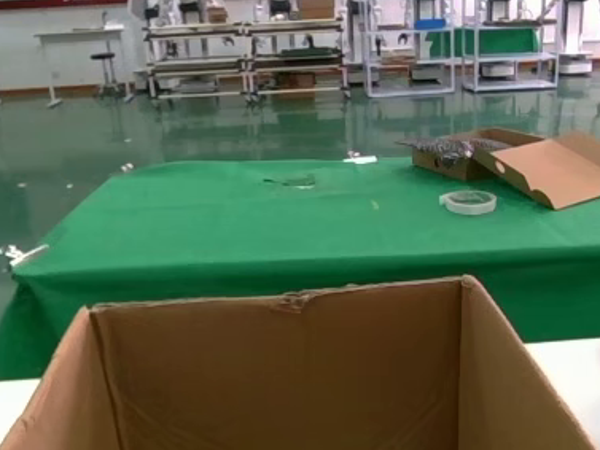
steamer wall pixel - Steamer wall not found
the surface at <564, 384> depth - 53.4 cm
the bare box at <295, 385> z-depth - 40.9 cm
camera-to-tape roll distance - 106.1 cm
